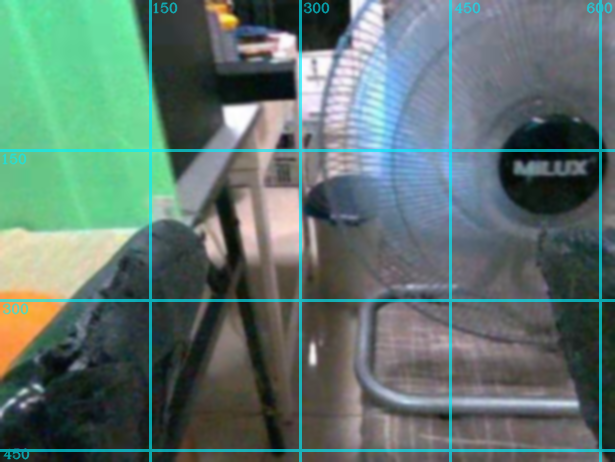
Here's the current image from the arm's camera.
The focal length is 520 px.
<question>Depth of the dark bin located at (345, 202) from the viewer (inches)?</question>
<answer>The dark bin located at (345, 202) sits about 21.6 in away.</answer>
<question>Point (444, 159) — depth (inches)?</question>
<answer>Looks like 18.6 in.</answer>
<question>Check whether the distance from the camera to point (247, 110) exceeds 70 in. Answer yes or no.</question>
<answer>no</answer>
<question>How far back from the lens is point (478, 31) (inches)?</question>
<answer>Approximately 16.6 in.</answer>
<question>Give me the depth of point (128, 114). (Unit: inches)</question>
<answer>15.6 in.</answer>
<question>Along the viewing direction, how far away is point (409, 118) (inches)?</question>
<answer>18.5 in.</answer>
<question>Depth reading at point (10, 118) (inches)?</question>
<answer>That's 16.2 in.</answer>
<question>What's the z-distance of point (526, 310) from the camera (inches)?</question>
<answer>Roughly 21.5 in.</answer>
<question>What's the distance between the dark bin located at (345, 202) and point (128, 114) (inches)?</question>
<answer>9.4 in</answer>
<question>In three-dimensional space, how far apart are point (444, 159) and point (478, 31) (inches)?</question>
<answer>That's roughly 4.5 in.</answer>
